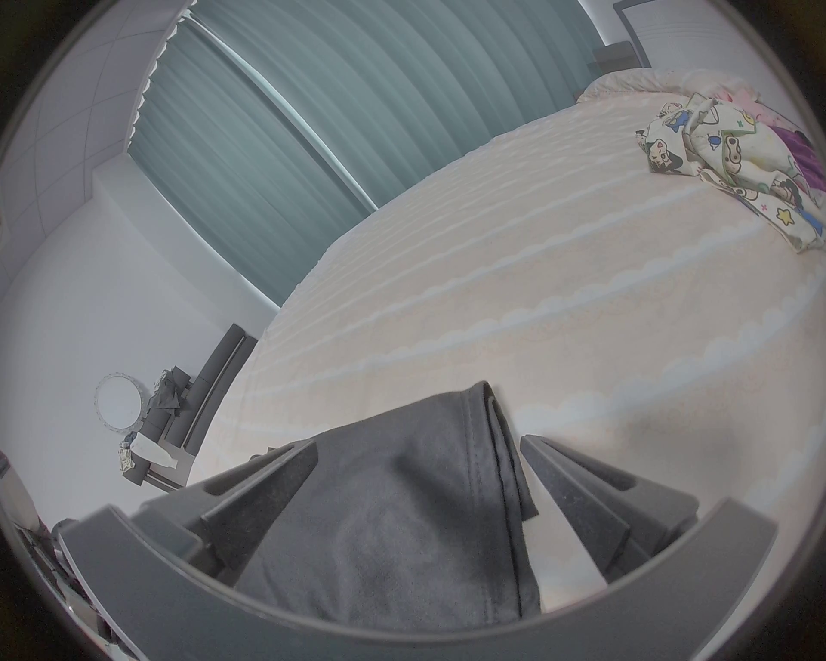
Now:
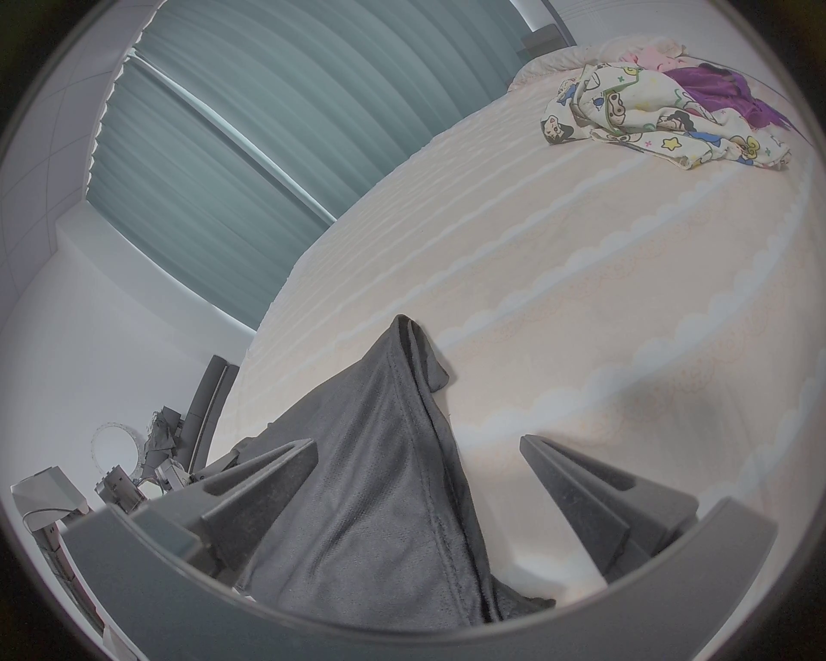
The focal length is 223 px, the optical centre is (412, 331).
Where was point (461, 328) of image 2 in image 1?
[557, 409]
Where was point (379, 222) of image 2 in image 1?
[431, 219]
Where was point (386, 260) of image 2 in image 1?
[440, 269]
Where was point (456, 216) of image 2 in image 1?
[540, 233]
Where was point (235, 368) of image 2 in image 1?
[252, 341]
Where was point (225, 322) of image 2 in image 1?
[250, 292]
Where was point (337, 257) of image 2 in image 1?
[375, 251]
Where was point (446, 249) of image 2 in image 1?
[530, 277]
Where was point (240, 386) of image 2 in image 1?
[251, 368]
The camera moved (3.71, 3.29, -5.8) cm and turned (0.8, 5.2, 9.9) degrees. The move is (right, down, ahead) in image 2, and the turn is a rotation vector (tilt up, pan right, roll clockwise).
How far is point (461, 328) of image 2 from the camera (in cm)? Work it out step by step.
In image 1: (557, 409)
Lens distortion: too large to triangulate
Depth by eye ≈ 16.8 cm
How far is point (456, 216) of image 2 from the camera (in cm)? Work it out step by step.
In image 1: (540, 233)
Lens distortion: too large to triangulate
Depth by eye ≈ 26.9 cm
